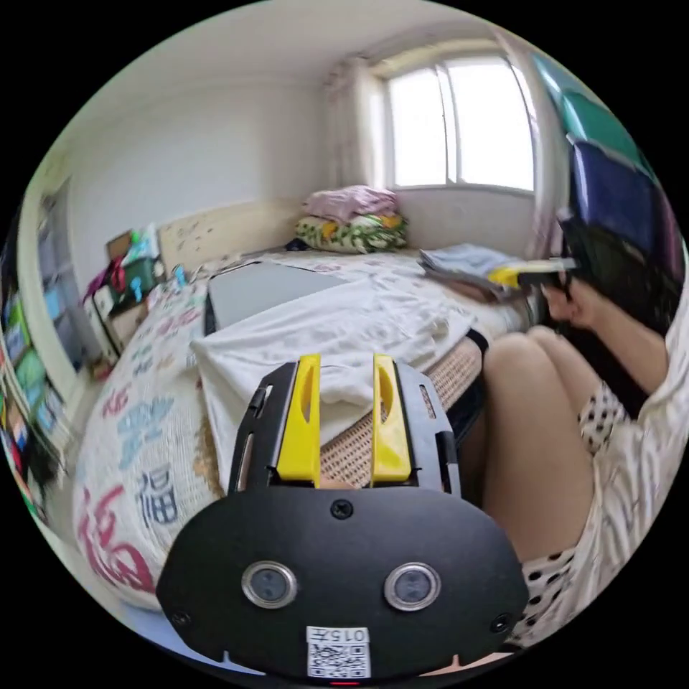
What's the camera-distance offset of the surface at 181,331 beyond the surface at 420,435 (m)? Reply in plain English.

Close to 0.491 metres.

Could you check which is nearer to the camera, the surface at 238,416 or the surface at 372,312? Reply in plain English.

Going with the surface at 238,416.

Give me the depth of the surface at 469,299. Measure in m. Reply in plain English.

Its depth is about 0.593 metres.

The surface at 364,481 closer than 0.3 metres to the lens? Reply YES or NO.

YES

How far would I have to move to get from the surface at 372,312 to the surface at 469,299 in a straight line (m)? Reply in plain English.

Somewhere around 0.394 metres.

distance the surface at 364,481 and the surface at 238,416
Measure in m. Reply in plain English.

Just about 0.192 metres.

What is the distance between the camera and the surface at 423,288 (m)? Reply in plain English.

Roughly 0.684 metres from the viewpoint.

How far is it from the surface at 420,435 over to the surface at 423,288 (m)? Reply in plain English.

About 0.711 metres apart.

